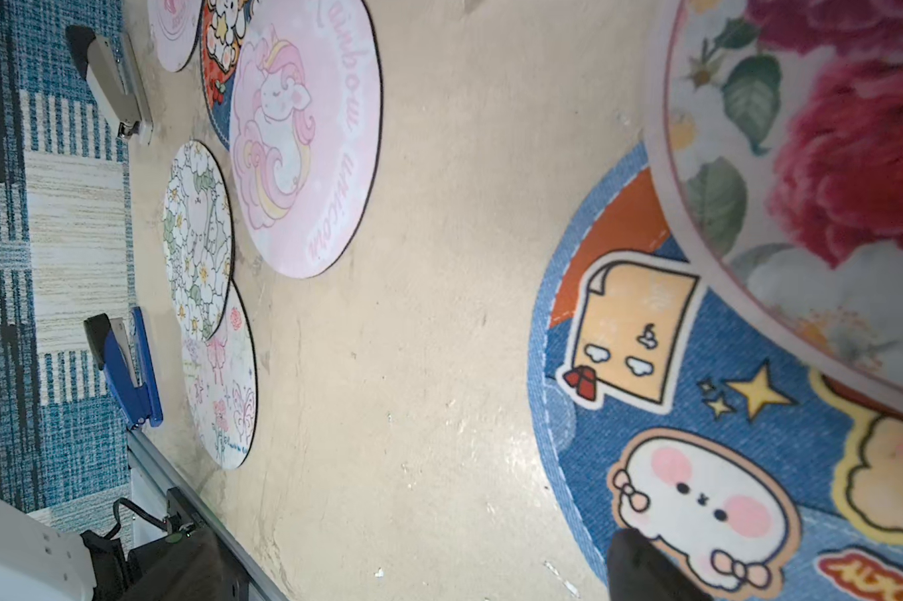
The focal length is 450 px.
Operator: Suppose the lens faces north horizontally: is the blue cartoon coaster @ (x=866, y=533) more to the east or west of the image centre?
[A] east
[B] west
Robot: A
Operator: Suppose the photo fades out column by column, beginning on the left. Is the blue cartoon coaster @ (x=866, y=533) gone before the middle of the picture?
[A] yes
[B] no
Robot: B
